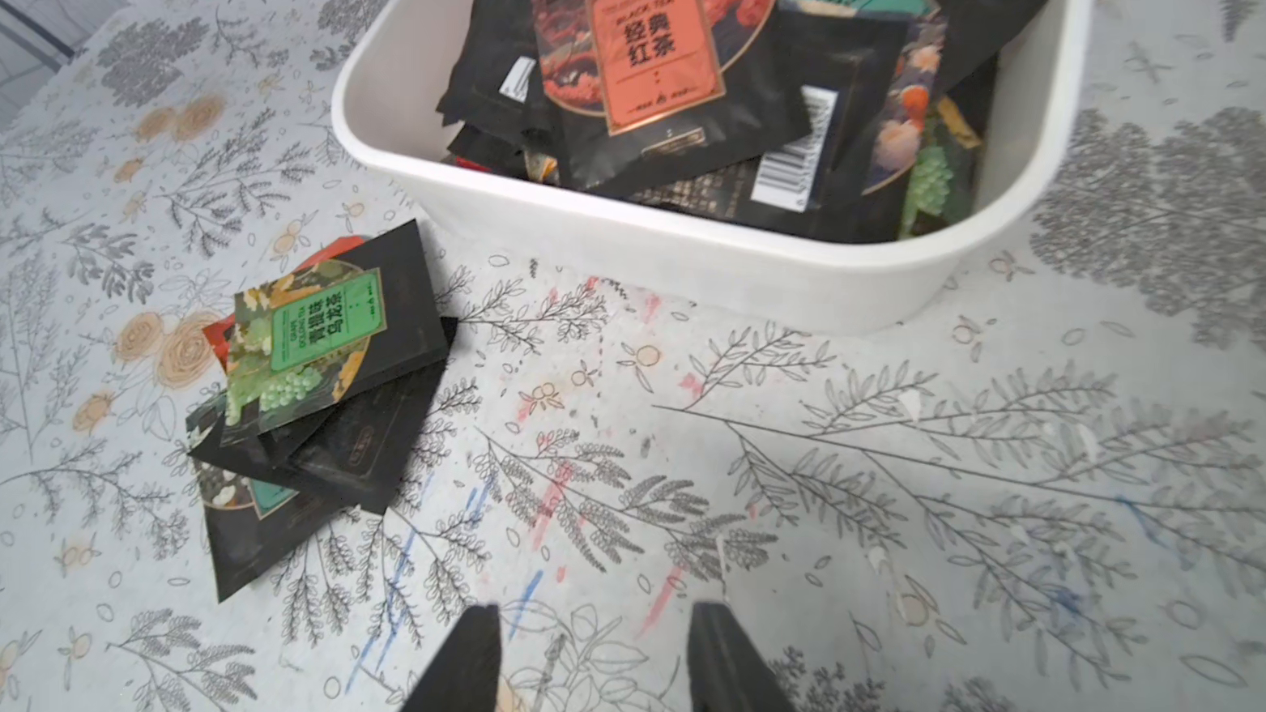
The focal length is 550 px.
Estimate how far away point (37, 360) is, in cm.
30.0
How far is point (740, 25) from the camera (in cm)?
17.1
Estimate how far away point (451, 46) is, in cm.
26.3
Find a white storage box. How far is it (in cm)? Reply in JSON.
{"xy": [739, 274], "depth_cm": 16.1}
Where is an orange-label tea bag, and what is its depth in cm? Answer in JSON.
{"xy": [658, 57], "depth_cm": 17.6}
